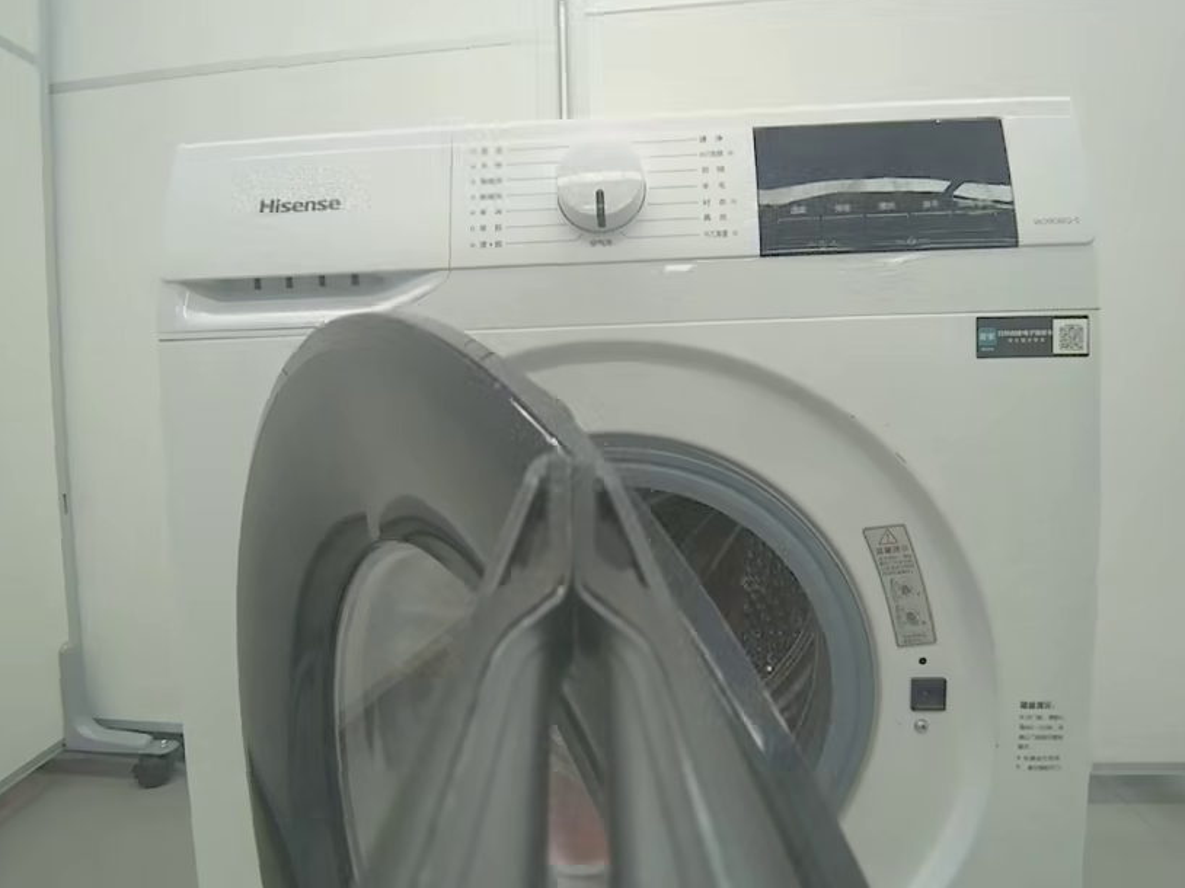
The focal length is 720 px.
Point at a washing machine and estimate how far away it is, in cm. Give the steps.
Pixel: (767, 293)
Opposite edges: (168, 493), (1096, 493)
Apparent size = 1096 − 168 = 928 px
Actual size ≈ 58.2 cm
Distance from the camera = focal length × actual size ÷ apparent size = 720 × 58.2 ÷ 928 = 45.2 cm
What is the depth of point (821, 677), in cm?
45.5
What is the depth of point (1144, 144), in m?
0.92
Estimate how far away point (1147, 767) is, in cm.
103.9
